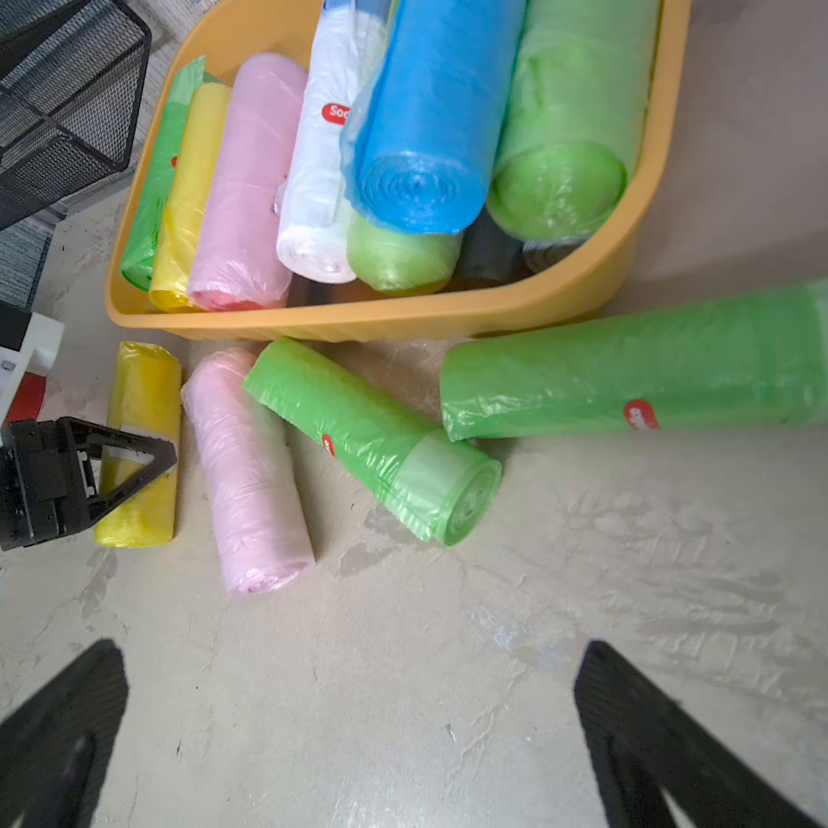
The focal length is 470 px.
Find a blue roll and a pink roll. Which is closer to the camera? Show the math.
Blue roll: pixel (429, 130), depth ≈ 14.2 cm
Pink roll: pixel (241, 277), depth ≈ 24.1 cm
Depths: 14.2 < 24.1
Closer: blue roll
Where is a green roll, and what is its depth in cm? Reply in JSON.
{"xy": [434, 478], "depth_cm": 20.2}
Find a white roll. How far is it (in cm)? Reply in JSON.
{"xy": [351, 32], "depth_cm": 23.1}
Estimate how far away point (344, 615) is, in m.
0.255
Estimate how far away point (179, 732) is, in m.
0.301
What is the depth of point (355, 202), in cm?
17.0
